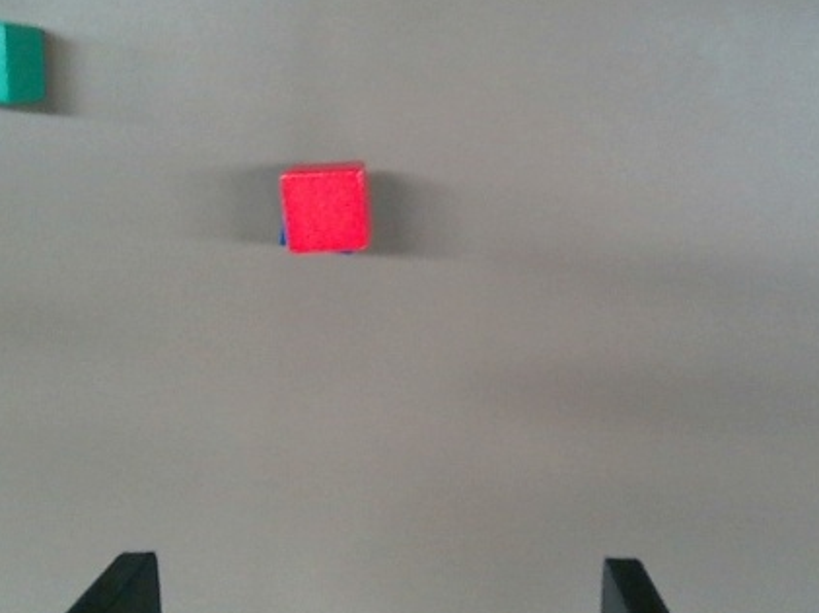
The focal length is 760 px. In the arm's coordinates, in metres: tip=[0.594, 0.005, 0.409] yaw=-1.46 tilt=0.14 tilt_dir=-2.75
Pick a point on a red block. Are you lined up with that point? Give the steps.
Red block: pixel (323, 193)
Where the gripper would land: (396, 245)
Offset right in the picture ≈ -0.046 m
Offset up in the picture ≈ 0.046 m
Picture right, in the arm's axes = (cos(yaw), sin(yaw)) = (cos(-1.46), sin(-1.46)) = (0.111, -0.994)
Picture up, in the arm's axes = (-sin(yaw), cos(yaw)) = (0.994, 0.111)
Move = offset right · picture right + offset up · picture up = -0.046 · (0.111, -0.994) + 0.046 · (0.994, 0.111) = (0.041, 0.051) m
Goal = tip + move = (0.594, 0.005) + (0.041, 0.051) = (0.635, 0.056) m
Length of the move = √(0.041² + 0.051²) = 0.065 m
Lined up (within 0.02 m)? 0.065 ≥ 0.02, so no
